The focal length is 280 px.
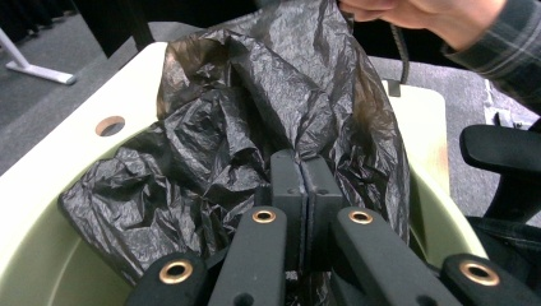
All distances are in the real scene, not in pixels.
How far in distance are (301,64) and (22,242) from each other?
169 mm

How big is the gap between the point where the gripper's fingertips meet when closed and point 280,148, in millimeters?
22

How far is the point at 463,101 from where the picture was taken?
54.78 inches

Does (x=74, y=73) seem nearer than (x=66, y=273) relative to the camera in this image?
No

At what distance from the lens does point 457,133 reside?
1.263 meters

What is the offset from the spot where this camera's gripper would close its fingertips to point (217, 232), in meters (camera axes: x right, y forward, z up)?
(-0.033, 0.008, -0.027)

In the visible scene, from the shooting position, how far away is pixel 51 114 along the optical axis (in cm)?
147.6

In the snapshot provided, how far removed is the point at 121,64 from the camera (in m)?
1.741

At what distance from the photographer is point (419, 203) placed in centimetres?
15.0

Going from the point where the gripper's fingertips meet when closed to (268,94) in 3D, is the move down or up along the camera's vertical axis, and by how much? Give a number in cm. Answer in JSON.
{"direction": "up", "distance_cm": 3.6}

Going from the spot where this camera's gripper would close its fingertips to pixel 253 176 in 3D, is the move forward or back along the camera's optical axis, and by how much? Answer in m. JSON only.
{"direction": "forward", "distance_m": 0.023}

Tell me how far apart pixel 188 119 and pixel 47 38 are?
8.296ft

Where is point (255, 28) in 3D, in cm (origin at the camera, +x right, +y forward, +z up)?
(-0.9, 17.5, 7.9)

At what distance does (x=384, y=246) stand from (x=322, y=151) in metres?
0.065

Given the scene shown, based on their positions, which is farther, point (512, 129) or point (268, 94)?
point (512, 129)

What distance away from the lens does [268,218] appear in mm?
71

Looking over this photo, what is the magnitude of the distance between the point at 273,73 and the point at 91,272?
0.157 m

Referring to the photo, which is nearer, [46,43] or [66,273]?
[66,273]

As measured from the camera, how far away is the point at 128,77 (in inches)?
21.13

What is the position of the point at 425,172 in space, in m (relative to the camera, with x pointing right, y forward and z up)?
(0.083, 0.148, -0.010)

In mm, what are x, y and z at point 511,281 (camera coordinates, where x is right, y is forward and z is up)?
(47, 54, -25)

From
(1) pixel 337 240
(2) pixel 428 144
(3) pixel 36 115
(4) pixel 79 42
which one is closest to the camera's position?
(1) pixel 337 240

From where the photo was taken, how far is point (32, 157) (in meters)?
0.419

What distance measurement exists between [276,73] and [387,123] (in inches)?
2.45

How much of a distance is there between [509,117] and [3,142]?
8.083 feet

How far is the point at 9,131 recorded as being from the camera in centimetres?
140.7

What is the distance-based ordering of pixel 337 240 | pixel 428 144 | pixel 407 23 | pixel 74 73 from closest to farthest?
1. pixel 337 240
2. pixel 407 23
3. pixel 428 144
4. pixel 74 73
